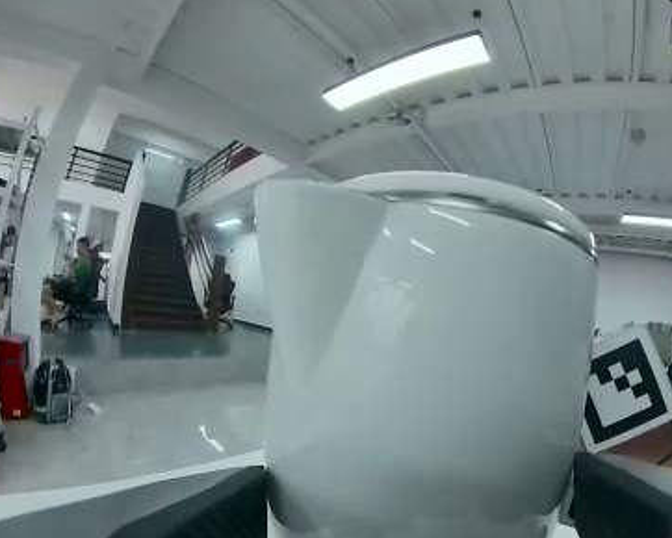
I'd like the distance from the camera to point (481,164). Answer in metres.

around 2.600 metres

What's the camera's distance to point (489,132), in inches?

around 83.5 inches

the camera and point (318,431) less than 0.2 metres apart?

yes

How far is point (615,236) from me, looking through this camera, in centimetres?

around 274.5 centimetres

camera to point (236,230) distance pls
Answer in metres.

around 5.785 metres

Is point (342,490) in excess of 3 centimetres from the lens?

yes

